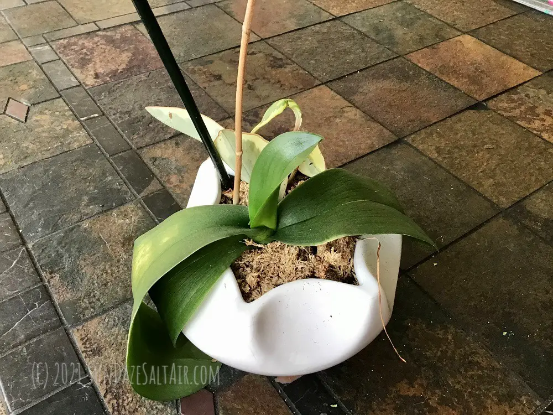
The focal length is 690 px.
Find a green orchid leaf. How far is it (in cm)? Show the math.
Pixel: (340, 211)
Endpoints: (278, 209), (431, 239)
Size in pixels = sqrt((431 - 278)^2 + (239 - 209)^2) = 156 px
Physical size: about 14.4 cm
Depth = focal length * physical size / size in pixels = 690 * 14.4 / 156 = 63.7 cm
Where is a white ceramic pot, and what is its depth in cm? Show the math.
Pixel: (294, 310)
Endpoints: (194, 314), (392, 307)
Size in pixels = sqrt((392 - 194)^2 + (314 - 307)^2) = 198 px
Physical size: about 18.2 cm
Depth = focal length * physical size / size in pixels = 690 * 18.2 / 198 = 63.4 cm
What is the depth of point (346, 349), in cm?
65.1
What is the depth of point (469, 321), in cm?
89.1
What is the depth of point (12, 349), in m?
0.876
